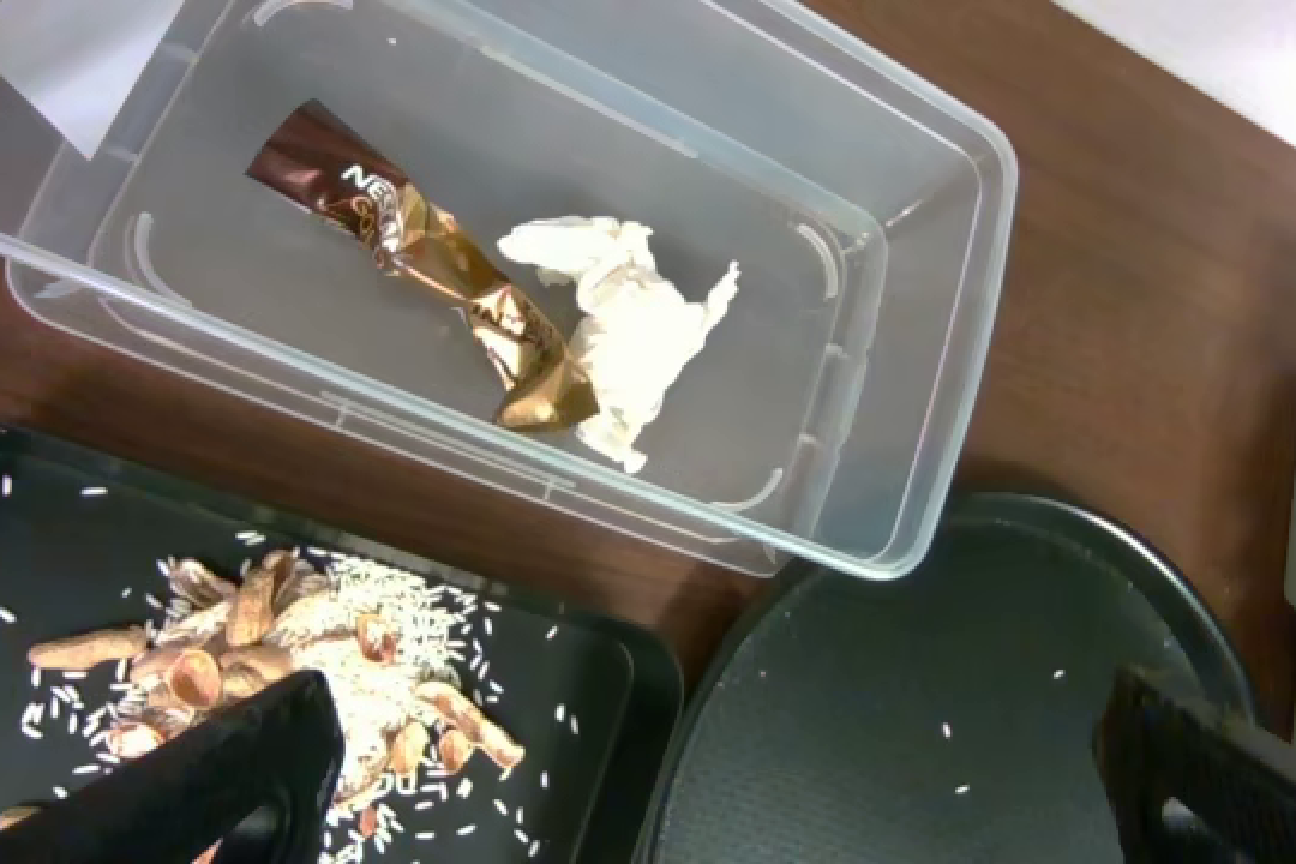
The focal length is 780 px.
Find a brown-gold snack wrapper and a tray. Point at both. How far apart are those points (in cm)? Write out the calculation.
Brown-gold snack wrapper: pixel (320, 166), depth ≈ 27.5 cm
Tray: pixel (58, 548), depth ≈ 26.6 cm
Difference across the image ≈ 16.0 cm
Depth difference = 27.5 − 26.6 = 0.9 cm
Distance = √(difference across the image² + depth difference²) = √(16.0² + 0.9²) = 16.0 cm
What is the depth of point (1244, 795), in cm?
6.9
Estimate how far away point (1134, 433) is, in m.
0.451
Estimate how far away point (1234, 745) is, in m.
0.071
